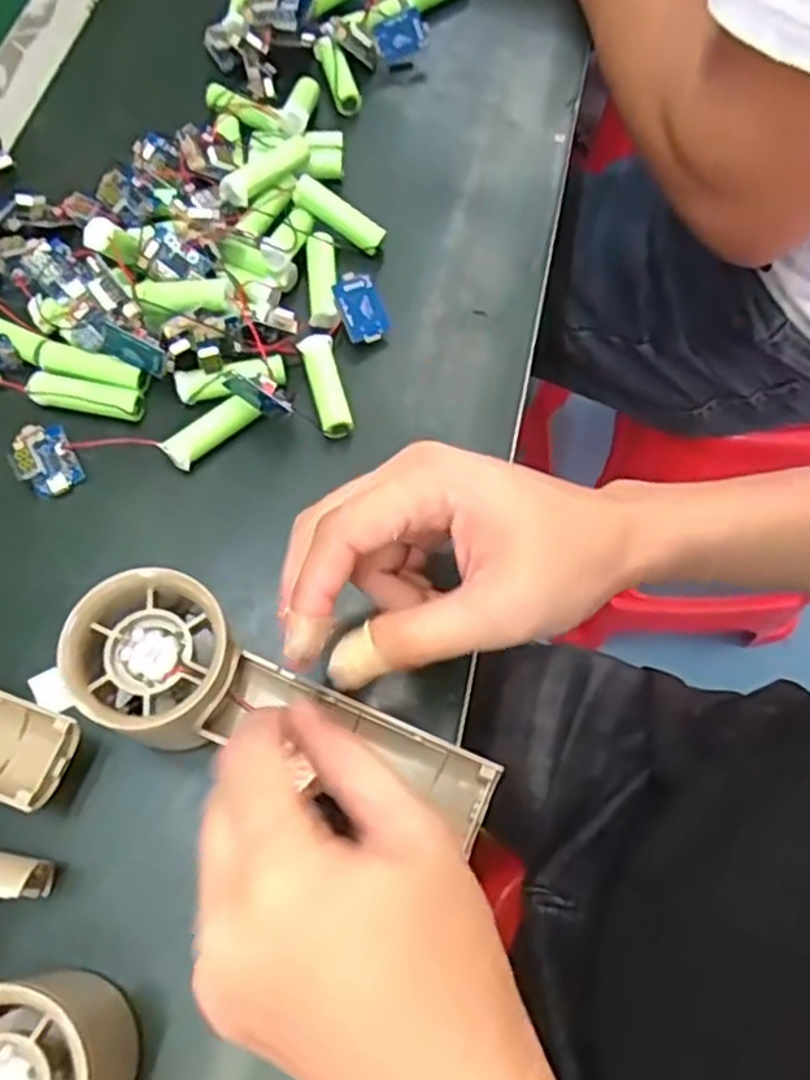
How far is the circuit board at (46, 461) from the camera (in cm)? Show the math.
Edge pixels: (26, 425), (63, 495)
Actual size: about 3.6 cm
Apparent size = sqrt((63 - 26)^2 + (495 - 425)^2) = 79 px
Focal length: about 790 px
Distance from the camera = focal length * actual size / apparent size = 790 * 3.6 / 79 = 36.0 cm
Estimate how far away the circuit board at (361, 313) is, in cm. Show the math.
Edge pixels: (348, 273), (373, 344)
Actual size: about 3.6 cm
Apparent size = sqrt((373 - 348)^2 + (344 - 273)^2) = 75 px
Distance from the camera = focal length * actual size / apparent size = 790 * 3.6 / 75 = 37.9 cm
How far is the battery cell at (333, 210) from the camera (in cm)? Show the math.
Edge pixels: (295, 184), (382, 245)
Actual size: about 5.4 cm
Apparent size = sqrt((382 - 295)^2 + (245 - 184)^2) = 106 px
Distance from the camera = focal length * actual size / apparent size = 790 * 5.4 / 106 = 40.2 cm
